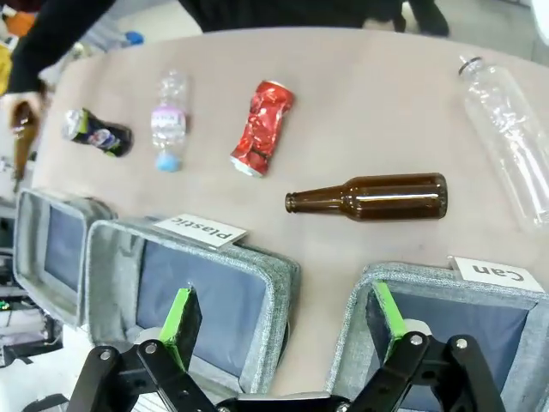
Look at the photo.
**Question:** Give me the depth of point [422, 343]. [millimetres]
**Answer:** 93

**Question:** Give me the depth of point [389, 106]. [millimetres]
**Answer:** 384

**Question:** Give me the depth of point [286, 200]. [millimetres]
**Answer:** 381

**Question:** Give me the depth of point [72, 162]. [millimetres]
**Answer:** 597

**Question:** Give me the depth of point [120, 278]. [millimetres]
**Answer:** 470

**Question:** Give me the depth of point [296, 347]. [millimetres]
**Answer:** 394

